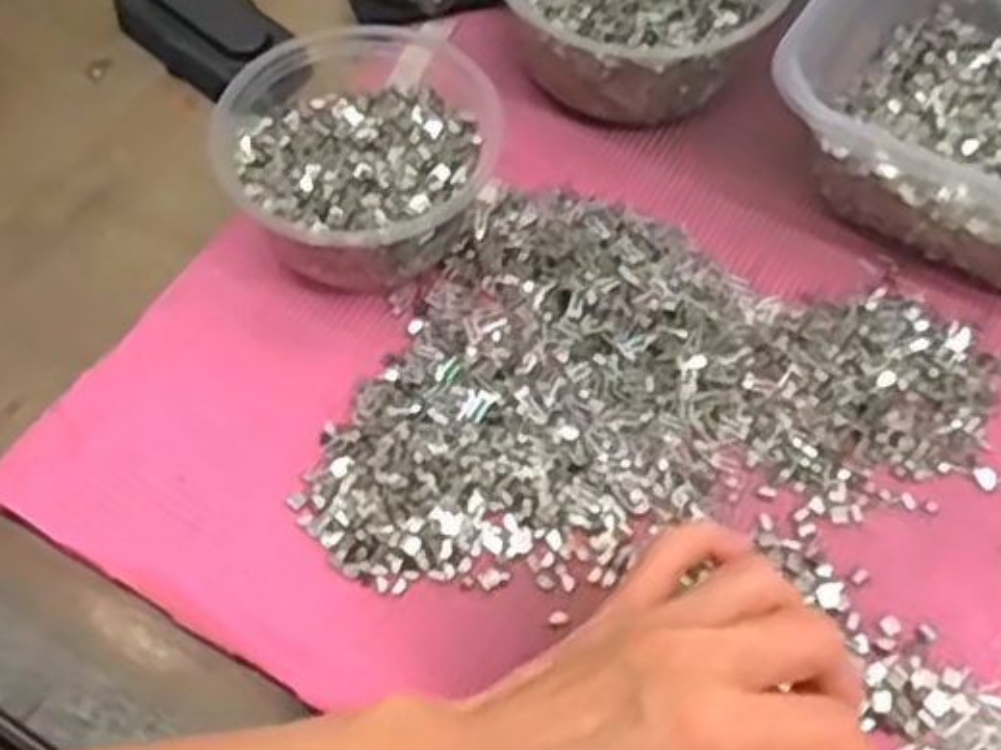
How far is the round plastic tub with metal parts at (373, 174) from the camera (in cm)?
51.3
